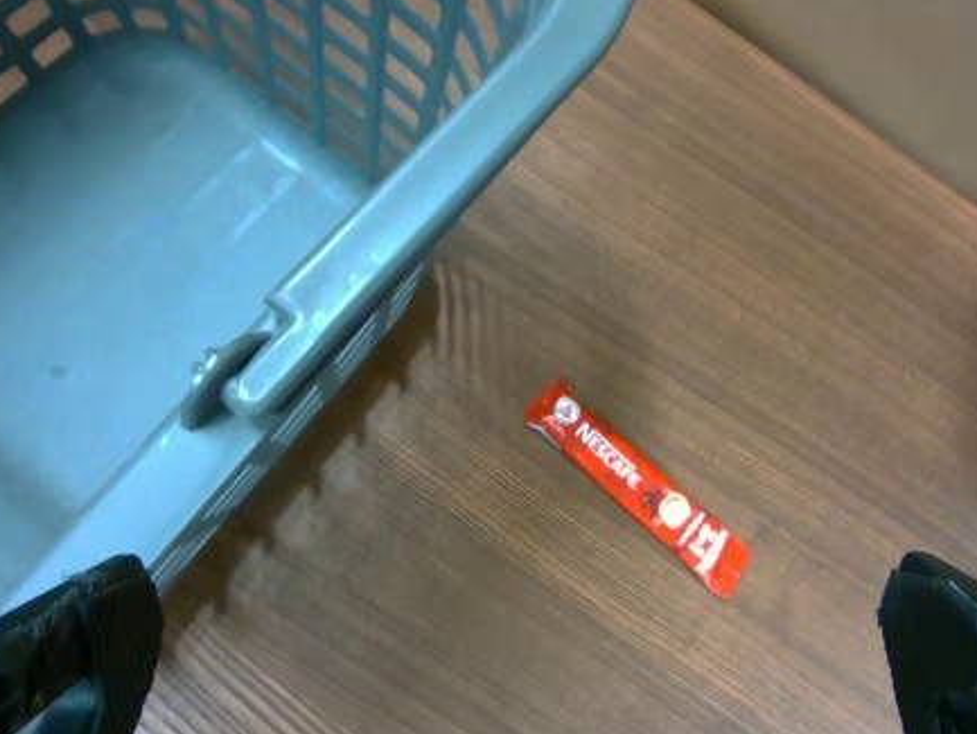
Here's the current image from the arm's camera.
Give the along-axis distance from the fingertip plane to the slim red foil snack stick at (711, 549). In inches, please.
9.9 inches
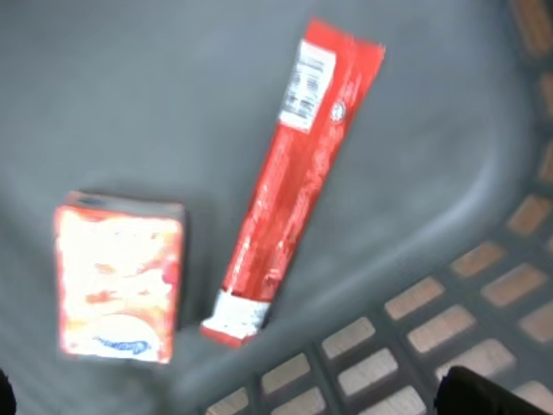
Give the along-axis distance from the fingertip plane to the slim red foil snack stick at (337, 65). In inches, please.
4.9 inches
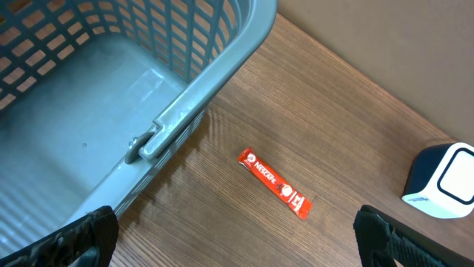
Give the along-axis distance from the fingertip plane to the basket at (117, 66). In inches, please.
13.5 inches
